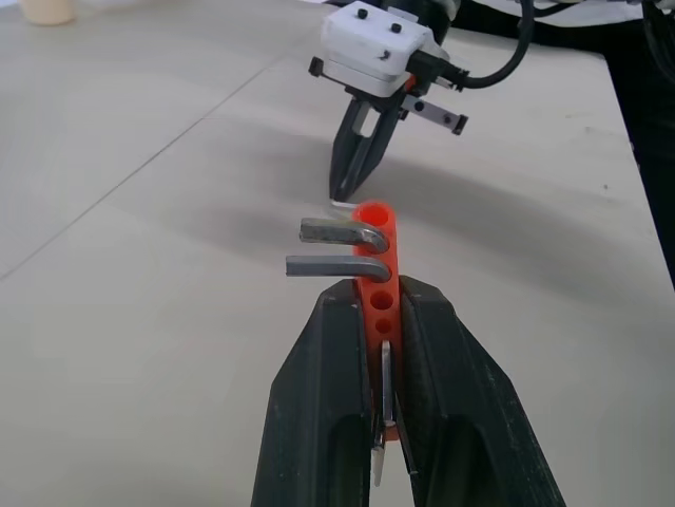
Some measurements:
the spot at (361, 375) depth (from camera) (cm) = 6.3
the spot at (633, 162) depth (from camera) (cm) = 40.2
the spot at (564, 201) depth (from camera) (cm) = 34.1
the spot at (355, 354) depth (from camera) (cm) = 6.6
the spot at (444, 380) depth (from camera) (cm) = 6.3
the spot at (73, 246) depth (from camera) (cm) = 26.0
